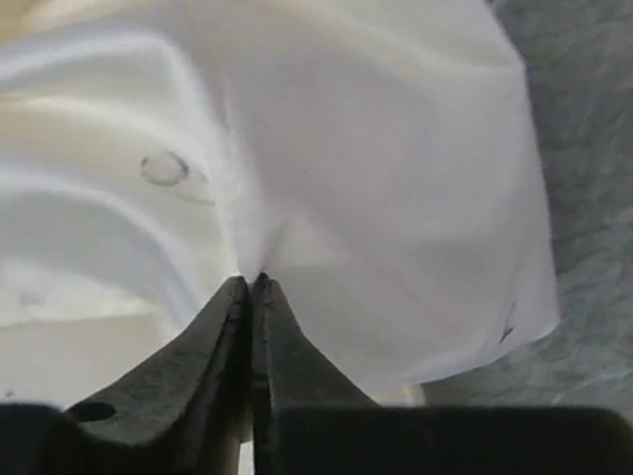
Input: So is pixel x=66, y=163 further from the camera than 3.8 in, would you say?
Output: Yes
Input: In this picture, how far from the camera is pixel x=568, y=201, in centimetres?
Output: Around 29.2 cm
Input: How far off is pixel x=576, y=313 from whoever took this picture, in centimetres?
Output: Around 30.0 cm
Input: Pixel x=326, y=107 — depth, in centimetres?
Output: Around 19.7 cm
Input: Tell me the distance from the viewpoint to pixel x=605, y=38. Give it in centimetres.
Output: Around 27.9 cm
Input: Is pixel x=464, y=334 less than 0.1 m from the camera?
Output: No
